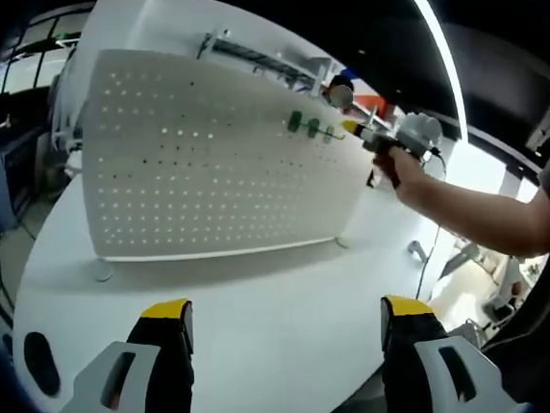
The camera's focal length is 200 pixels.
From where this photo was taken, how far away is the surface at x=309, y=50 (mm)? approx. 2550 millimeters
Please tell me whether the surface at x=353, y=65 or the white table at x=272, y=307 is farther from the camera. the surface at x=353, y=65
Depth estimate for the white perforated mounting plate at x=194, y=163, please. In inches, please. approx. 12.4 inches
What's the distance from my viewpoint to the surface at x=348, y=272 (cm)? approx. 52.0 centimeters
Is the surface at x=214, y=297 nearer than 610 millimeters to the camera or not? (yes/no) yes
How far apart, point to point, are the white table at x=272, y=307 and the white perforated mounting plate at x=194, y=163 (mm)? approx. 294 millimeters
